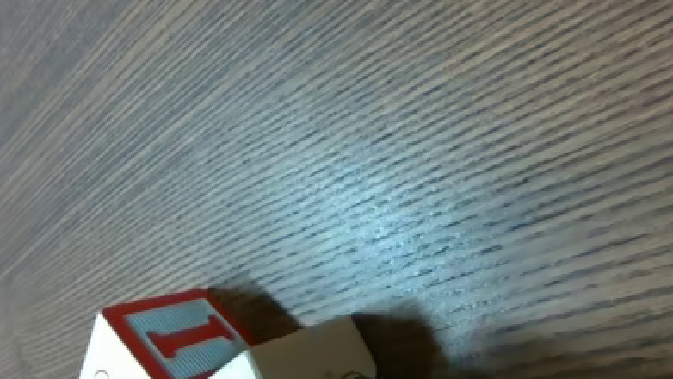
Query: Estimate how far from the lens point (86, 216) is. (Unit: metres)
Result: 0.192 m
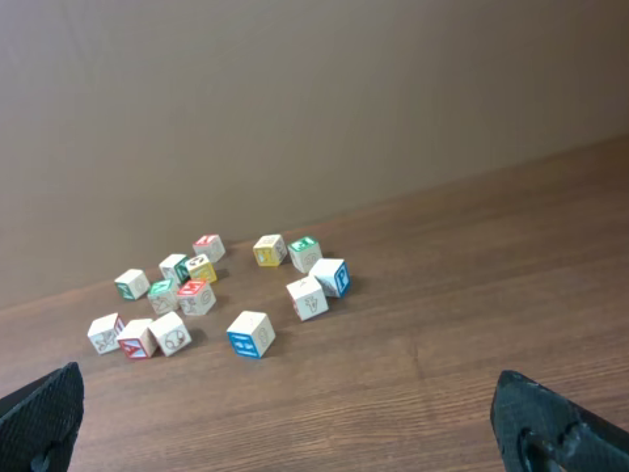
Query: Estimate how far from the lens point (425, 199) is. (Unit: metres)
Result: 0.597 m
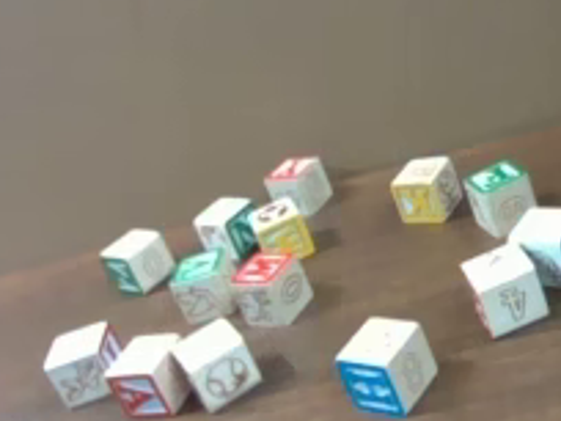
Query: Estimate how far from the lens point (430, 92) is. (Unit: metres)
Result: 0.611 m
